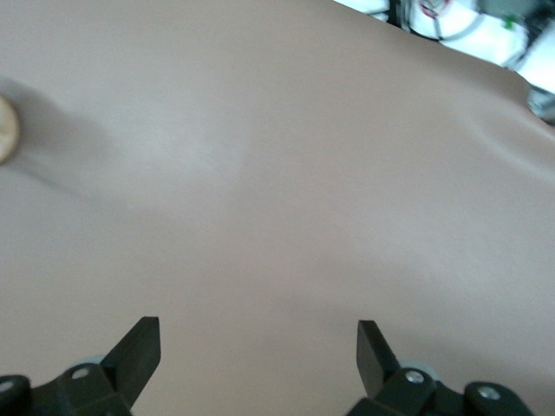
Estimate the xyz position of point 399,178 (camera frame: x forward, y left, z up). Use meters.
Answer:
(0.527, -0.187, 0.052)

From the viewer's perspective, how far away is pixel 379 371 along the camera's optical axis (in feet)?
0.38

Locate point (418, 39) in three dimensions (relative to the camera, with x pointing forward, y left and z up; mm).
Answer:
(523, -217, 271)

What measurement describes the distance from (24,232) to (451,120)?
2.296ft

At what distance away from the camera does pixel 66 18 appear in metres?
0.52

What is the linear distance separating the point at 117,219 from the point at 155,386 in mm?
274

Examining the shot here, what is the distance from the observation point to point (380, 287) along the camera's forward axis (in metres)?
0.53

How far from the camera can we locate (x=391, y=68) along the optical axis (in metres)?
0.52

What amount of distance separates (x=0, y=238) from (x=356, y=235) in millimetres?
567

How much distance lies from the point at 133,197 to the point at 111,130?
11.1cm

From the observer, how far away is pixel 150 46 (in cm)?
52.5

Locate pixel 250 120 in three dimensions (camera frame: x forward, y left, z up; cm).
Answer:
(52.6, 4.7, 14.4)

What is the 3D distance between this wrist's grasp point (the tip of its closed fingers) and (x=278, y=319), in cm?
38.4

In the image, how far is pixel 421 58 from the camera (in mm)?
524

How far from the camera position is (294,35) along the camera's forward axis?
524 mm

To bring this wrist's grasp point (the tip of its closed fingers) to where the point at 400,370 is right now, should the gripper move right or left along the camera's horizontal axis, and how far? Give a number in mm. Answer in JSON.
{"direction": "right", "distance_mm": 51}

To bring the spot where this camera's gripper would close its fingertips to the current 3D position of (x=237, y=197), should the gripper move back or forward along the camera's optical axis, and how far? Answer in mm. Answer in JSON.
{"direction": "forward", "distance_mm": 365}

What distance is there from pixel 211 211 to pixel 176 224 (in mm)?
59

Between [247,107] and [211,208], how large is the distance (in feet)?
0.55

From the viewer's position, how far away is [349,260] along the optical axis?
20.86 inches

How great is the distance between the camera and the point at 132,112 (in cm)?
52.7

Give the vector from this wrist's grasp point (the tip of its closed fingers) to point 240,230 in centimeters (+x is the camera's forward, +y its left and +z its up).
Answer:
(36.6, 5.2, 3.3)
